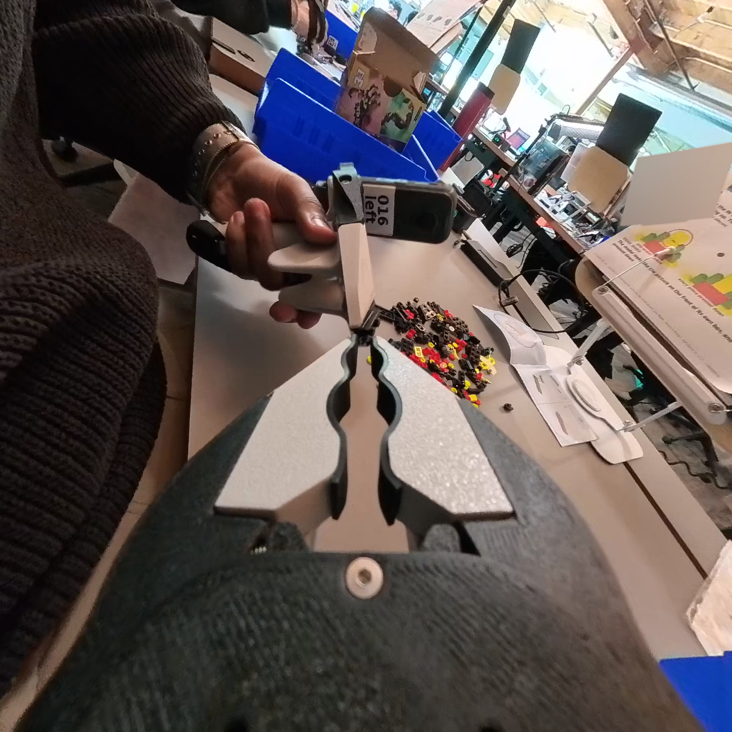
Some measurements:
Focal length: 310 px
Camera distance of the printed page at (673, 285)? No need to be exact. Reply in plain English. About 40 centimetres from the camera.
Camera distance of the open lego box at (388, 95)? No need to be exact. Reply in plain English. About 51 centimetres from the camera.
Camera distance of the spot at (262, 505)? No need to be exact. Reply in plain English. About 6 centimetres from the camera.
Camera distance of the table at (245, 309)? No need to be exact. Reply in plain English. About 28 centimetres from the camera.
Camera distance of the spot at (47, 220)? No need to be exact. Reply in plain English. About 16 centimetres from the camera.
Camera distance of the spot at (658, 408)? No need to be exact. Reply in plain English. About 298 centimetres from the camera.
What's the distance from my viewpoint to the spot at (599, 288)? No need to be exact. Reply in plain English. It's 44 centimetres away.
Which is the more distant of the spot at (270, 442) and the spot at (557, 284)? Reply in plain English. Probably the spot at (557, 284).
